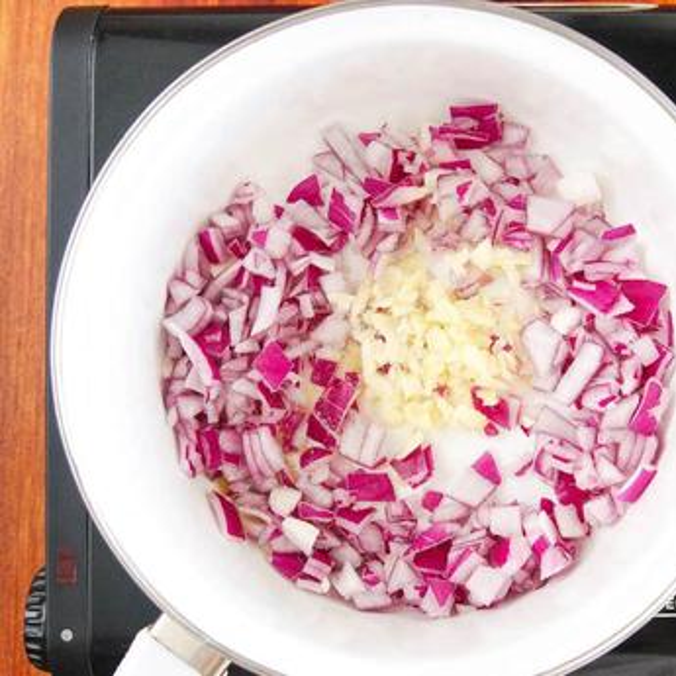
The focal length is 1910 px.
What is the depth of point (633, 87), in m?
0.685
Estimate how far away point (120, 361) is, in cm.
71.1
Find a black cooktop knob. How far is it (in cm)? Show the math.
Location: (36, 622)
Opposite edges: (36, 667), (38, 571)
Apparent span = sqrt((38 - 36)**2 + (667 - 571)**2) = 96 px
Actual span ~ 3.7 cm
Distance from the camera = focal length * actual span / apparent span = 1910 * 3.7 / 96 = 73.6 cm
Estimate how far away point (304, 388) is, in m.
0.744
